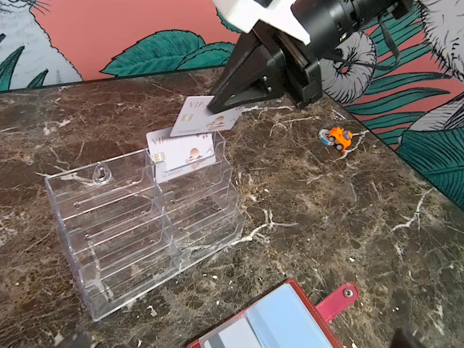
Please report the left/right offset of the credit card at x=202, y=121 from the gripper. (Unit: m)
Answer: left: 0.037
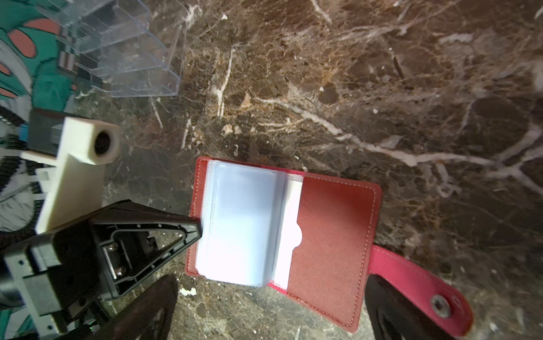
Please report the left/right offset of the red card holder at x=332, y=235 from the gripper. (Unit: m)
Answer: right: 0.048
